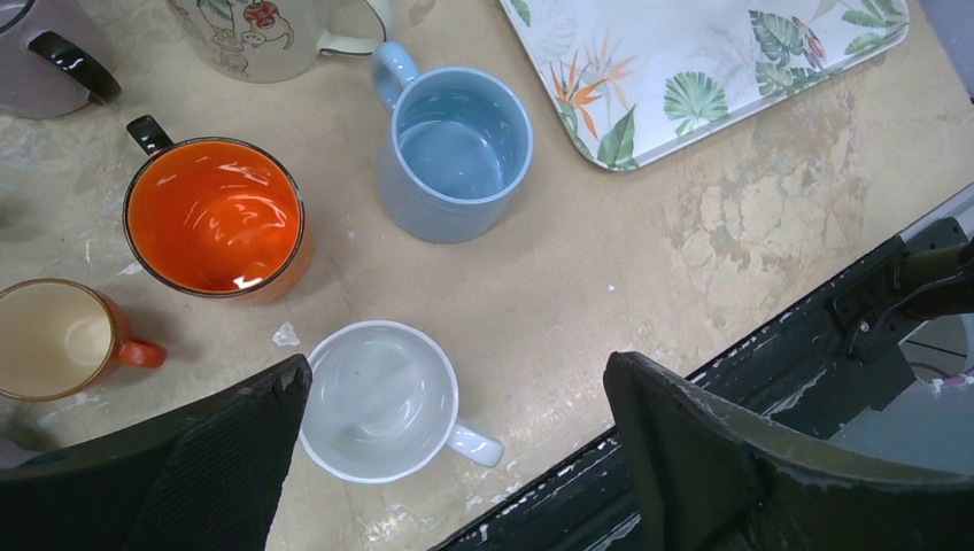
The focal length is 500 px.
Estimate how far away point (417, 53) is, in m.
0.40
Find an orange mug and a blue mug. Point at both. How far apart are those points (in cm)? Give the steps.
Orange mug: at (69, 341), depth ~ 29.7 cm
Blue mug: at (457, 149), depth ~ 38.4 cm
Offset in the image plane ~ 26.9 cm
Depth offset = 38.4 - 29.7 = 8.7 cm
Distance = sqrt(offset in the image plane**2 + depth offset**2) = sqrt(26.9**2 + 8.7**2) = 28.3 cm
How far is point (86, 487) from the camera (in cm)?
6.7
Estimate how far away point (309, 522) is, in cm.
32.8
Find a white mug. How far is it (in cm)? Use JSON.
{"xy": [380, 424], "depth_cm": 34.6}
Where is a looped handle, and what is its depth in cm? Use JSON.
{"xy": [394, 66], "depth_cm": 31.0}
